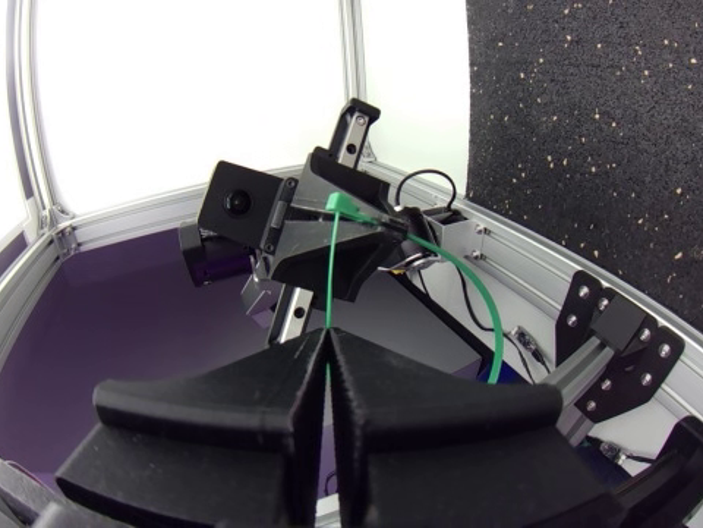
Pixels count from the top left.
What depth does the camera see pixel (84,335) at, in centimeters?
~175.0 cm
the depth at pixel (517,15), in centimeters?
~28.0 cm
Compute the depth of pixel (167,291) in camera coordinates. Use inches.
~90.2 in
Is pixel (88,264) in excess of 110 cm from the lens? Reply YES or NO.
YES
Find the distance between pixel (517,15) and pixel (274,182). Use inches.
~14.2 in
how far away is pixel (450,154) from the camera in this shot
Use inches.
~20.0 in
